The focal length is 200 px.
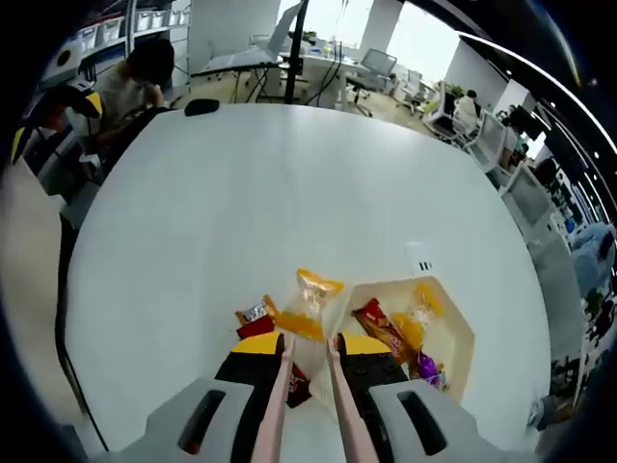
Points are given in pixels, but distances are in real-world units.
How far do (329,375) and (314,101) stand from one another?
2422 millimetres

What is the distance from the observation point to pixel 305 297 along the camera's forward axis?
0.691 feet

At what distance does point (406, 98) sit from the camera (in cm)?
306.9

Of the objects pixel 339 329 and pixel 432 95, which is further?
pixel 432 95

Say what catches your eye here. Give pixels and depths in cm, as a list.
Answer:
- orange snack packet (309, 300): 20.6 cm
- container (460, 332): 19.7 cm

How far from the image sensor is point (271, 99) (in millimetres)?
2191

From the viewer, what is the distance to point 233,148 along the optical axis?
0.338 m

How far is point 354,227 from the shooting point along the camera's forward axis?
0.287 meters

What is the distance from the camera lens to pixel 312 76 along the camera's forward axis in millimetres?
1824

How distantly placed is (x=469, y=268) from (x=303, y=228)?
12.28 inches

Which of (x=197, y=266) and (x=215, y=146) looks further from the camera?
(x=215, y=146)

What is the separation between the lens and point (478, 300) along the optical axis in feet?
0.850

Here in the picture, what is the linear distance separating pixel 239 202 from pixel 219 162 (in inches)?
4.17

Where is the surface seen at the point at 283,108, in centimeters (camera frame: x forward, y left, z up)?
(46.6, 7.6, 35.0)

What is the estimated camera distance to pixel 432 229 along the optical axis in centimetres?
32.1

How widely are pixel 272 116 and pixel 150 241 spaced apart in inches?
15.43

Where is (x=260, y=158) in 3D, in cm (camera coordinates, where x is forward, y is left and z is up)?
(33.2, 9.0, 14.0)

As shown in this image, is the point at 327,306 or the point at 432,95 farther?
the point at 432,95
